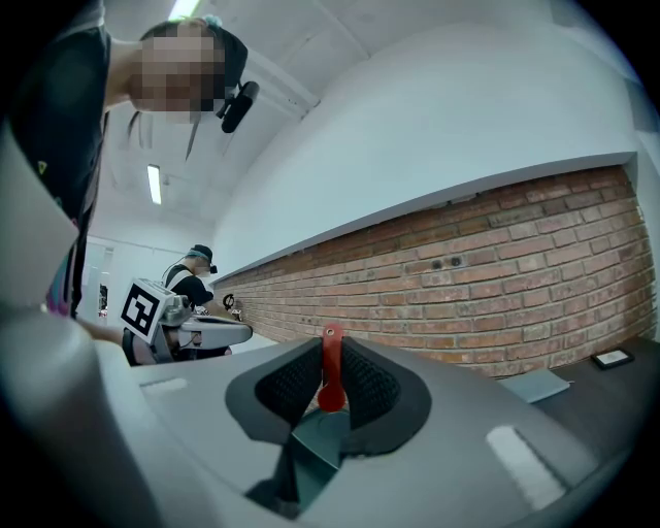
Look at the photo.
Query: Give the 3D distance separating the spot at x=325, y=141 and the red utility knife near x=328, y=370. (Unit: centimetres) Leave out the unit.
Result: 113.2
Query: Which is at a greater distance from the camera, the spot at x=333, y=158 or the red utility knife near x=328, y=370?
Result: spot at x=333, y=158
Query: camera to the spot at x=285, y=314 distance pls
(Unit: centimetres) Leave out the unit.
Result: 108.0
